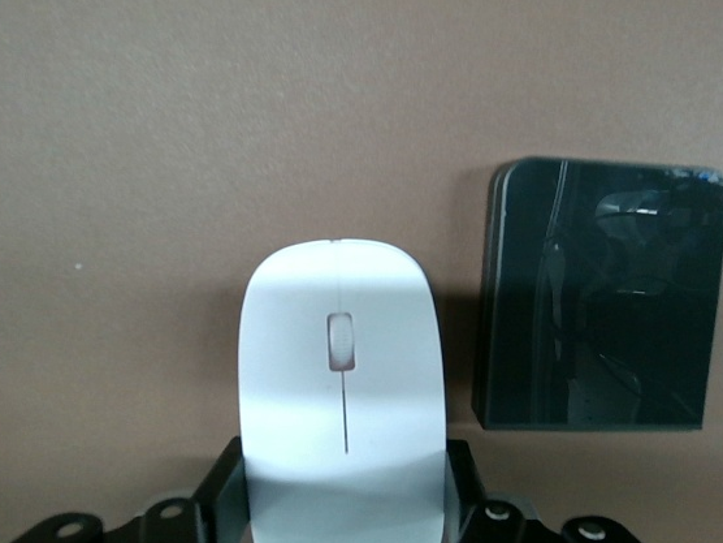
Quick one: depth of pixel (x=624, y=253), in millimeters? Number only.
147

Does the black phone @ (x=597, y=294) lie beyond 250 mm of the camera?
no

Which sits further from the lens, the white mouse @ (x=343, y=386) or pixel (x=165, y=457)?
pixel (x=165, y=457)

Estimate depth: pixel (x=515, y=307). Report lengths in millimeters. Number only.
147

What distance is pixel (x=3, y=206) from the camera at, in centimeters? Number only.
14.9

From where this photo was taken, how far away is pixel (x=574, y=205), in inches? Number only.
5.7

